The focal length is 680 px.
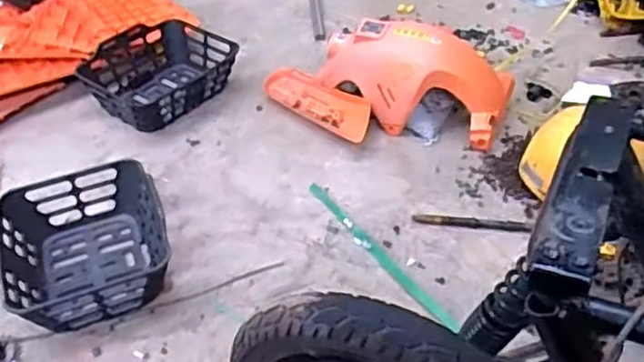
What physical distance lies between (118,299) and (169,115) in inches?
21.80

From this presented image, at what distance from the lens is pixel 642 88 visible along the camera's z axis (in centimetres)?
165.6

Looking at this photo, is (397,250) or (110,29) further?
(110,29)

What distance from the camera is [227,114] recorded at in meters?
1.709

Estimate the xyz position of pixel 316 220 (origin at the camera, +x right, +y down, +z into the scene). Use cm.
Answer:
(-1.0, 8.0, 138.9)

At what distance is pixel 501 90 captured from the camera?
1552 millimetres

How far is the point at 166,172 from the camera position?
1524 millimetres

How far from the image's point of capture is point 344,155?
155.3 cm

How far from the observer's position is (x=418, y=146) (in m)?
1.565

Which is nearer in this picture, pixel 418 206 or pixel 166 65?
pixel 418 206

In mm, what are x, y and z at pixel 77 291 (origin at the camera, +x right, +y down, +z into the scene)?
(-440, 199, 1233)

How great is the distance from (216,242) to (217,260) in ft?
0.174

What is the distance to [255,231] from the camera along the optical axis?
1.379 meters

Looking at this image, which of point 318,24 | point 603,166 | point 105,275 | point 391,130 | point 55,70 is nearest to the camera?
point 603,166

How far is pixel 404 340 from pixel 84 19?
5.185ft

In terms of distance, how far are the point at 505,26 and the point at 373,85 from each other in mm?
648

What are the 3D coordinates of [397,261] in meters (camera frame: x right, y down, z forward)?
(0.141, 0.151, 1.282)

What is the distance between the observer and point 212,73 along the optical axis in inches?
67.21

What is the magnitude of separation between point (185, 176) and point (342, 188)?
0.353 meters

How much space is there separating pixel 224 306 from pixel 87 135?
69.6 centimetres

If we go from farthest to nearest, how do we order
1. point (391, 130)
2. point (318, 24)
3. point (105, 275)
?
point (318, 24)
point (391, 130)
point (105, 275)

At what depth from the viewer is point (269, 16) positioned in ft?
6.880

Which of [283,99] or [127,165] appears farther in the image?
[283,99]
